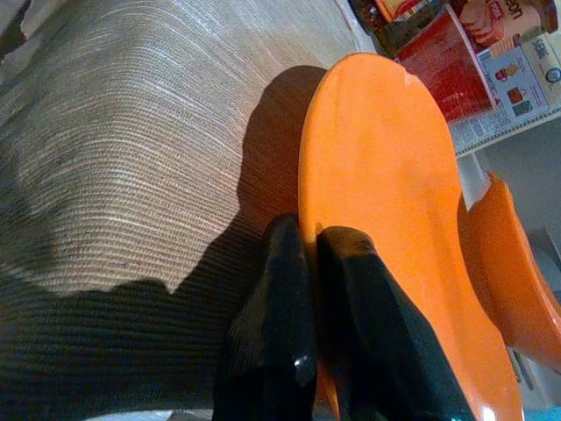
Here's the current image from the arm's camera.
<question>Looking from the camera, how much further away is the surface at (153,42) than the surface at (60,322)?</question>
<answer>4.2 centimetres</answer>
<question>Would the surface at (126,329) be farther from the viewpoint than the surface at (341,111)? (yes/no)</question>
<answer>No</answer>
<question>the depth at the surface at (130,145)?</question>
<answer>8.9 centimetres</answer>
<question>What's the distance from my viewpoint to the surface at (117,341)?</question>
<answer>7.2 centimetres</answer>
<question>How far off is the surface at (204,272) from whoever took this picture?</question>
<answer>9.1 centimetres</answer>
